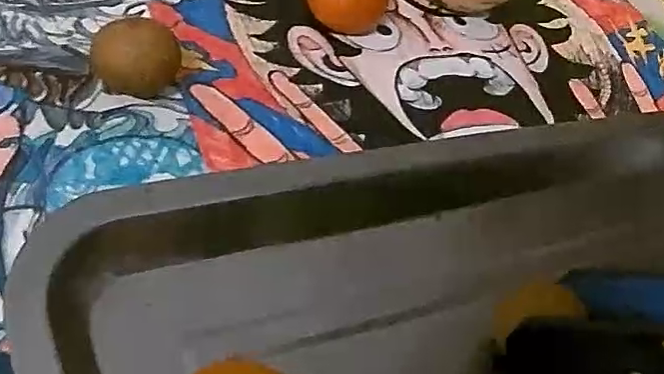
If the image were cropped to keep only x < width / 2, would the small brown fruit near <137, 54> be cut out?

No.

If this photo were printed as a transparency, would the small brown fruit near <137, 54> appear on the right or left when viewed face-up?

Left.

